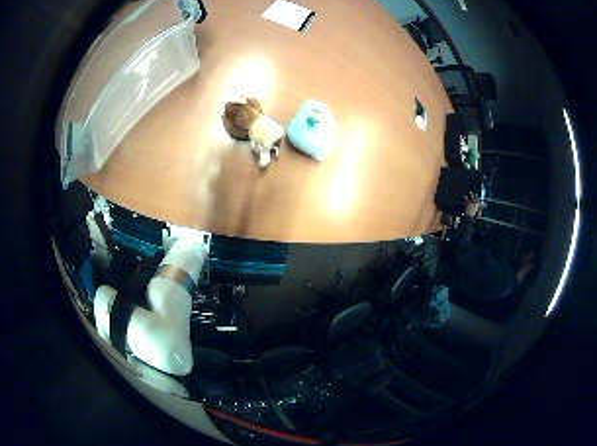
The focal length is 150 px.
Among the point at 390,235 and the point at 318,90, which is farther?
the point at 390,235

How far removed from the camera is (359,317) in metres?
1.304

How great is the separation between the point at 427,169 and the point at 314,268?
1.372 m

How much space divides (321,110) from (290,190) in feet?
0.689

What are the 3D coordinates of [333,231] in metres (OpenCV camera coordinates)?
(0.115, 0.031, 0.479)

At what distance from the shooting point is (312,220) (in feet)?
1.420

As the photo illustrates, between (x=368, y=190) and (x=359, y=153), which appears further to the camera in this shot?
(x=368, y=190)

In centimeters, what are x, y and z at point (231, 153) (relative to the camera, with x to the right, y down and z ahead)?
(-15.5, -15.0, 29.2)

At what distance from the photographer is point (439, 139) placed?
1.988 ft

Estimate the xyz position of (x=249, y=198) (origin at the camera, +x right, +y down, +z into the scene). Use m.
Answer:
(-0.120, -0.056, 0.346)

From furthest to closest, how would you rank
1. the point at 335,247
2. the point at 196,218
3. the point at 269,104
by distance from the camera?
the point at 335,247 → the point at 196,218 → the point at 269,104

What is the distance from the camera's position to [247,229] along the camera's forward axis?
0.373 meters

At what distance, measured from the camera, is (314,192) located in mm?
403

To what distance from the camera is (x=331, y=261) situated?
5.367 ft

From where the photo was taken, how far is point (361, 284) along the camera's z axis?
2.080 metres

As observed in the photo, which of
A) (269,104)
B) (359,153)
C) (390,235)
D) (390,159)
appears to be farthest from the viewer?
(390,235)

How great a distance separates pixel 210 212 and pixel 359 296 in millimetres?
2510

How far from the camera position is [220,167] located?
0.295 m

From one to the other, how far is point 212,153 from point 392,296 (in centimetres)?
210.1

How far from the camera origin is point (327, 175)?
0.397 meters

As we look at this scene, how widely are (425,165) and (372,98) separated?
0.544 meters

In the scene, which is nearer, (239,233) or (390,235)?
(239,233)

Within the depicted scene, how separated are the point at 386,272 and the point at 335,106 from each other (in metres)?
2.709
